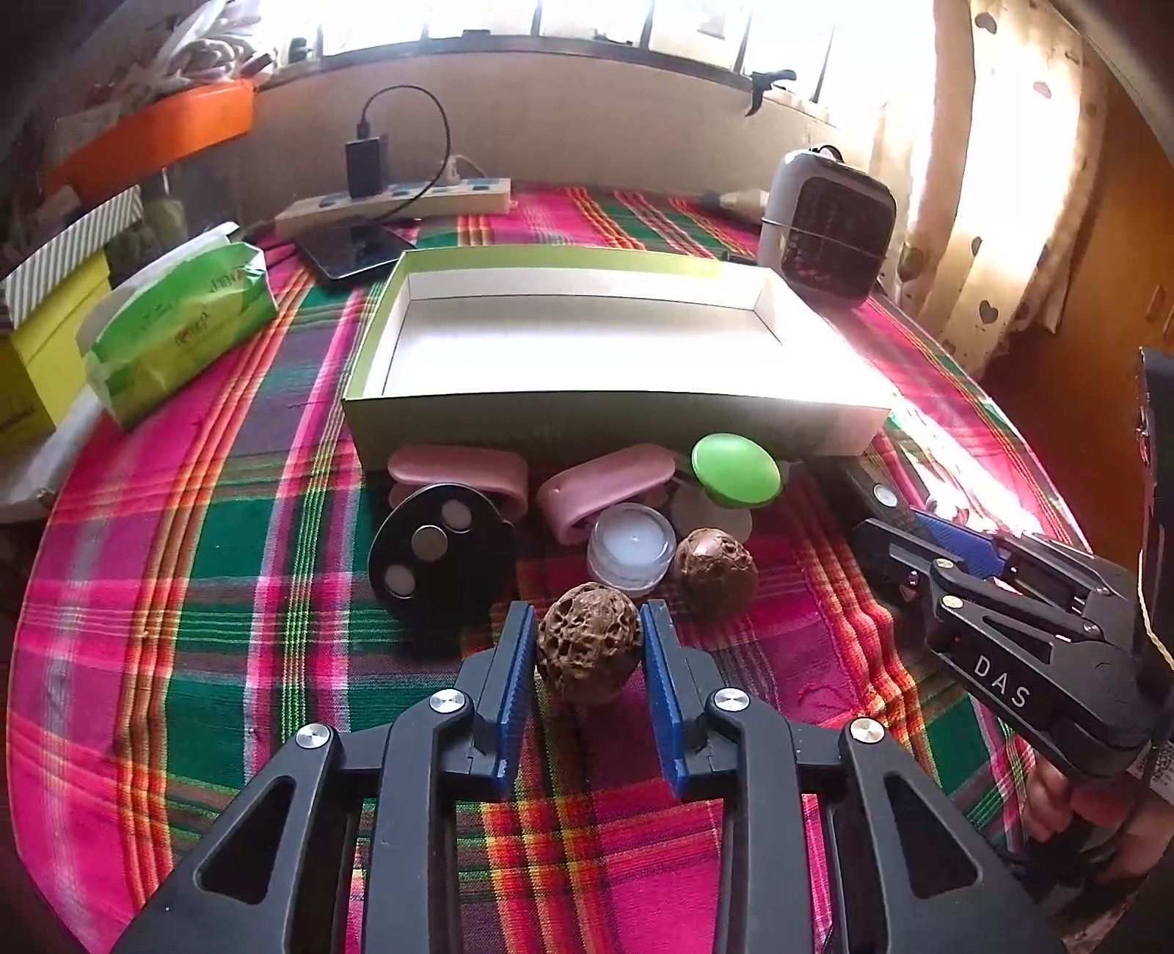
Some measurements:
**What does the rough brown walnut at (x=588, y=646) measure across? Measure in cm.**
2.6 cm

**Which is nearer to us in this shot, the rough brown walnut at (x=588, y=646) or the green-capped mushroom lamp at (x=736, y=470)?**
the rough brown walnut

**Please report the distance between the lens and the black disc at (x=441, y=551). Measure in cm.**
11.5 cm

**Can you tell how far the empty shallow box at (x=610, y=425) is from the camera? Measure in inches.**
6.1 in

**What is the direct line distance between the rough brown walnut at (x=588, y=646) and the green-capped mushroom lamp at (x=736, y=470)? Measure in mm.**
76 mm

